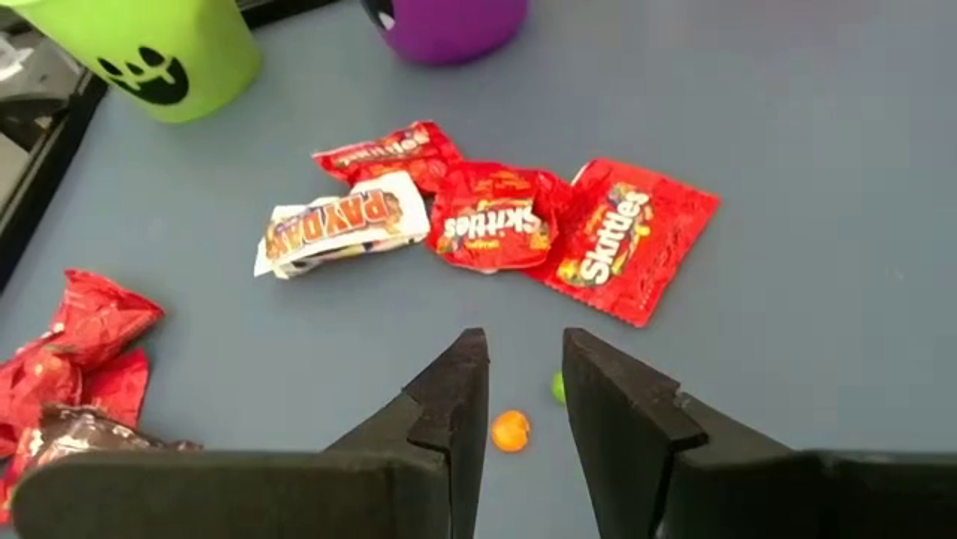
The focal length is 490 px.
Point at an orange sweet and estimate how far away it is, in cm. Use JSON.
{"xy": [510, 427], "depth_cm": 20.2}
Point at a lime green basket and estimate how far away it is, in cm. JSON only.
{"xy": [171, 50], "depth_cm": 35.3}
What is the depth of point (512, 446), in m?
0.199
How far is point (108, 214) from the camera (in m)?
0.357
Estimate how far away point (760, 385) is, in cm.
19.3
